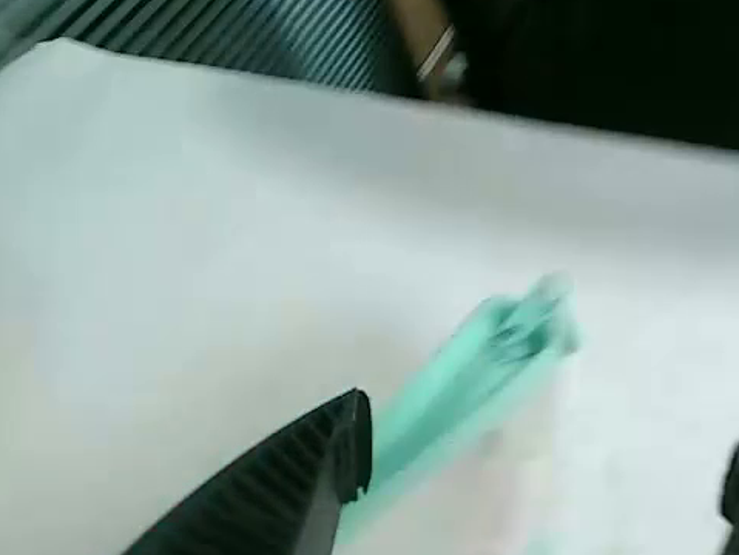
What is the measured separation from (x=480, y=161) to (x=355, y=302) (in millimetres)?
138

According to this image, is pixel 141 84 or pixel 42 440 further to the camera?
pixel 141 84

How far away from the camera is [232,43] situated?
101.4cm

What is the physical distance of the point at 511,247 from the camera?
44.7 cm

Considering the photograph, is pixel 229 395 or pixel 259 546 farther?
pixel 229 395

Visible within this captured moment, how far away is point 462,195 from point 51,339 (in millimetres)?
302

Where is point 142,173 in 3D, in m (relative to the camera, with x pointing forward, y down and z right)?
(0.571, -0.082, -0.179)

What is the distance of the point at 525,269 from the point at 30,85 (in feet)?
1.66

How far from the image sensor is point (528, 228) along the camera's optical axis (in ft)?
1.49

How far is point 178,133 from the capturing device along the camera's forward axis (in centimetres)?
58.8

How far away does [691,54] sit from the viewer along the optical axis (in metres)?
0.49

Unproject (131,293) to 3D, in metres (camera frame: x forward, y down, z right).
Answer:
(0.505, 0.012, -0.167)

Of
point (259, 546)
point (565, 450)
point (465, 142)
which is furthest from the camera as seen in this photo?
point (465, 142)

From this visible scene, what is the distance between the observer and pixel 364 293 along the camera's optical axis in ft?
1.49

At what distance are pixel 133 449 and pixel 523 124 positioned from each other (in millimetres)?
342

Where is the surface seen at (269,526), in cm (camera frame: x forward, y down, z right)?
(9.6, 3.4, -1.4)

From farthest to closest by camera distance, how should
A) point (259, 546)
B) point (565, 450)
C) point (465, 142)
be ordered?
point (465, 142), point (565, 450), point (259, 546)

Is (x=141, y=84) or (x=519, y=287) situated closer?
(x=519, y=287)

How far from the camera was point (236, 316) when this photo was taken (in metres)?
0.47

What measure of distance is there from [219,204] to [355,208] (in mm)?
108

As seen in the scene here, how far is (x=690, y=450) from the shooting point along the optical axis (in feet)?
1.16

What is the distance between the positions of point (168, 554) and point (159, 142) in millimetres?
538

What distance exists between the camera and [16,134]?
639mm
